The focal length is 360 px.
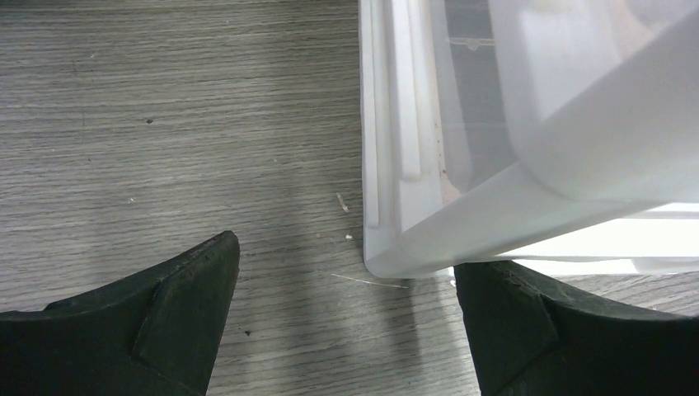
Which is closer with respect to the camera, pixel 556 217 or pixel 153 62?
pixel 556 217

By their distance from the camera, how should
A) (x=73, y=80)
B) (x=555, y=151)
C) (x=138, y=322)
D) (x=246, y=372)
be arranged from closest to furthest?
(x=555, y=151)
(x=138, y=322)
(x=246, y=372)
(x=73, y=80)

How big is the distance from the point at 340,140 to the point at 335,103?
0.073 feet

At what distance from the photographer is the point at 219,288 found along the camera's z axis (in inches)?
4.98

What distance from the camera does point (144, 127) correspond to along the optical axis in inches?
7.07

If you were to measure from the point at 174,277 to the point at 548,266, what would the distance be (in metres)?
0.147

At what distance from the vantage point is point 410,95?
12.1 cm

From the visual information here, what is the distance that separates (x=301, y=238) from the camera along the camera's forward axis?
0.563 ft

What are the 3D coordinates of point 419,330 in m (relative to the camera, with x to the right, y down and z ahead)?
(0.032, 0.060, 0.165)

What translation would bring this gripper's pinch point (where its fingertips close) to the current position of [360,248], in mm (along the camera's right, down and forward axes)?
(8, 6, 23)

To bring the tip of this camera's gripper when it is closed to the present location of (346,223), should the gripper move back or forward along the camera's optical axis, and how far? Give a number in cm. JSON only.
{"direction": "forward", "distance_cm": 2.7}

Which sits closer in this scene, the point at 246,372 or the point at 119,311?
the point at 119,311

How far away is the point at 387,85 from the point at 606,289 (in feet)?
0.499

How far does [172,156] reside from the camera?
17.7 cm

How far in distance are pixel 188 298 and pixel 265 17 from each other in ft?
0.559

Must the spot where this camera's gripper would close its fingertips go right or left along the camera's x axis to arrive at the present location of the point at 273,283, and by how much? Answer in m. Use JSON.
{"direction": "left", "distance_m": 0.033}

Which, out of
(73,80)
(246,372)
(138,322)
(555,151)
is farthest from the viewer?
(73,80)

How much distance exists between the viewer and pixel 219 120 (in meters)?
0.185

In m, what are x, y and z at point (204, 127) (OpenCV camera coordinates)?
(-0.075, -0.038, 0.183)

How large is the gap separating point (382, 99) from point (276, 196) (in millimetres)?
71

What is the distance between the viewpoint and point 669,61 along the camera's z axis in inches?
1.64

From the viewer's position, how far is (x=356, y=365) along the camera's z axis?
157 mm

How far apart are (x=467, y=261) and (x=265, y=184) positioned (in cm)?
10.5

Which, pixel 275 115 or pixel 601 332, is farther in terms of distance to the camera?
pixel 275 115

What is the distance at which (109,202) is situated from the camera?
0.167 metres

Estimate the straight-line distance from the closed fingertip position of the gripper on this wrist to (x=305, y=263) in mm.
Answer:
29

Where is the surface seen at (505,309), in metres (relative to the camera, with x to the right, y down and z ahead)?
(0.044, 0.030, 0.098)
